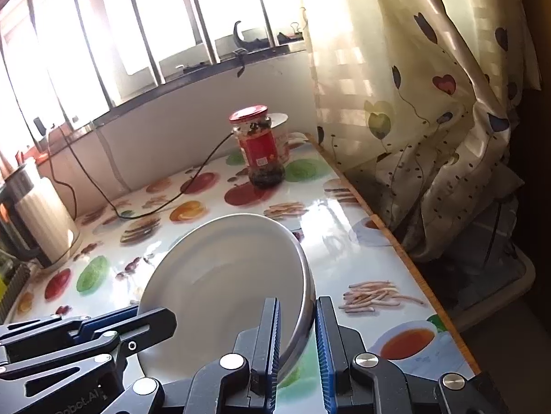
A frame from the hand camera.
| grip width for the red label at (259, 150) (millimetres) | 55 |
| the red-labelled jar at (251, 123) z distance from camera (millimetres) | 421 |
